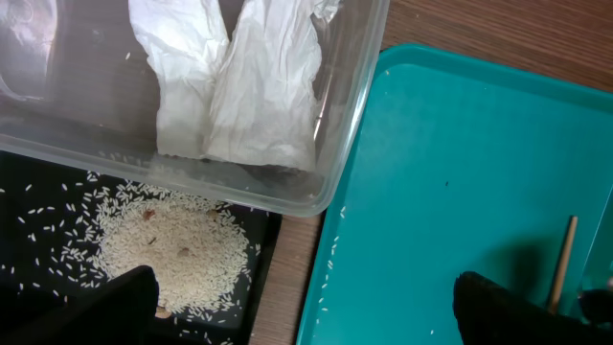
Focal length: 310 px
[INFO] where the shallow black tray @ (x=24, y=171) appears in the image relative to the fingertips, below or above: above
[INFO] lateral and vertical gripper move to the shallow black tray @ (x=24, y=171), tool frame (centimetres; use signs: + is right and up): [-25.4, -4.8]
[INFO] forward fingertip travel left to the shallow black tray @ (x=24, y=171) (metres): 0.179
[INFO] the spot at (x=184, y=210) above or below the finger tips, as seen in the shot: above
